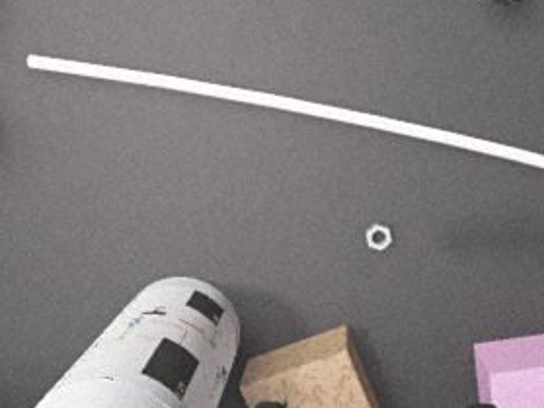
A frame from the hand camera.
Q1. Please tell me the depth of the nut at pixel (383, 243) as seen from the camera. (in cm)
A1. 32.9

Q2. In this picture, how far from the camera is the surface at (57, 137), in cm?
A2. 34.2

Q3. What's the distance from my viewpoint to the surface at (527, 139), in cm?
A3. 31.4

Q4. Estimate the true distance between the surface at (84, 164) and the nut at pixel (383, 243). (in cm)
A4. 17.1

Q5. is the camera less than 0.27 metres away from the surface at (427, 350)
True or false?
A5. False.

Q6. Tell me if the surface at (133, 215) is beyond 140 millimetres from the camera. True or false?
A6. True.

